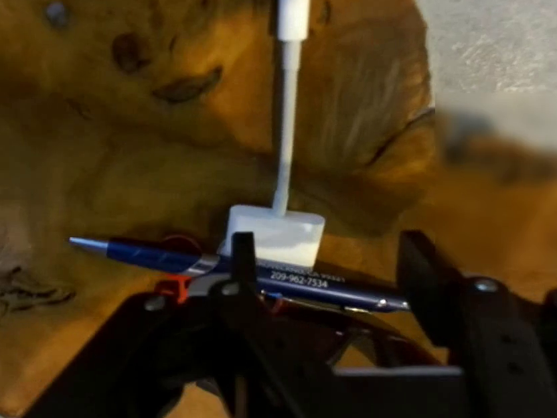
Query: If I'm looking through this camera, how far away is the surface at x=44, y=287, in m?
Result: 0.185 metres
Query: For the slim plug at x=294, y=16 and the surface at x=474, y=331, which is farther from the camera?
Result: The slim plug at x=294, y=16
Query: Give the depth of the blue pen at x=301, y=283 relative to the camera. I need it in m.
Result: 0.179 metres
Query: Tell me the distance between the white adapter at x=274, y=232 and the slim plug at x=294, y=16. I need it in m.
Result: 0.074 metres
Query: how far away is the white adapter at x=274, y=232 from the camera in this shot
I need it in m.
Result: 0.181 metres
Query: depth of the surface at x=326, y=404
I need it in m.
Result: 0.078 metres
